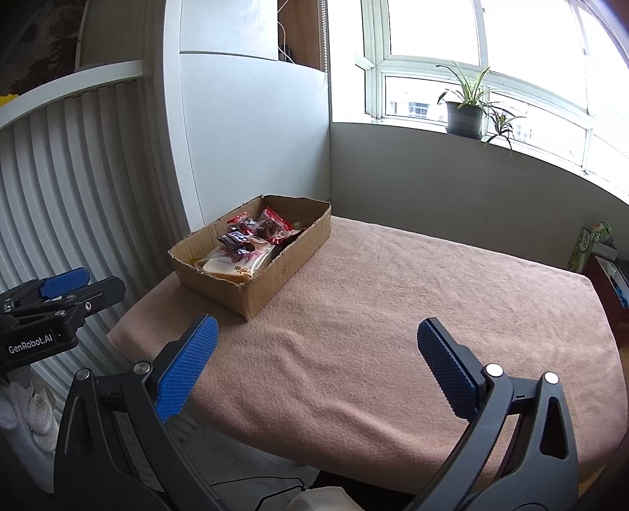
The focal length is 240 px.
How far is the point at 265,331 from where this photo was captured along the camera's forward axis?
26.9 centimetres

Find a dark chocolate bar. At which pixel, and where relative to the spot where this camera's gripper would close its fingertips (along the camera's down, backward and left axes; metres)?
[236, 240], offset (-0.047, -0.200, 0.113)

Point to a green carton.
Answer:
(589, 245)

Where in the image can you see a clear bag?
(236, 261)

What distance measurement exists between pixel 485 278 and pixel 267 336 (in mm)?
350

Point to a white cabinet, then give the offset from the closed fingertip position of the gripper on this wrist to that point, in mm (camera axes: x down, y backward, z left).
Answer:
(243, 137), offset (-284, -357, 162)

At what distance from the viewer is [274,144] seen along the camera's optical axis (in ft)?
1.944

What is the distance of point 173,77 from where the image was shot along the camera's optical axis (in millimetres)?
275

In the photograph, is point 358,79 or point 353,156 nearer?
point 353,156

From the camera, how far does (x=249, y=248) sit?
13.28 inches

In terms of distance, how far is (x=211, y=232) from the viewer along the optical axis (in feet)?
1.301

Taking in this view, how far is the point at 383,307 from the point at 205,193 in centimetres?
38.0

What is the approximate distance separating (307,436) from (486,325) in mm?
258

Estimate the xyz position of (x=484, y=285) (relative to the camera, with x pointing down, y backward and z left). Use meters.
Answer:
(0.060, -0.318, -0.273)

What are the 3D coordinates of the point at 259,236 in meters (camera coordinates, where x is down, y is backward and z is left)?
(-0.018, -0.390, 0.091)

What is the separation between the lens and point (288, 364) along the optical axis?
0.762 feet

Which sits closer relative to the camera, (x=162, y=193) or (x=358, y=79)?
(x=162, y=193)

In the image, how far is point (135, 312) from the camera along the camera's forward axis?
292mm

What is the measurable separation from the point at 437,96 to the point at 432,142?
848 mm

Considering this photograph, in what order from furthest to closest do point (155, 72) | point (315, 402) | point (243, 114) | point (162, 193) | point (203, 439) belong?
point (203, 439)
point (243, 114)
point (162, 193)
point (155, 72)
point (315, 402)

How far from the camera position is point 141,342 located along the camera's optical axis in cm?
24.2
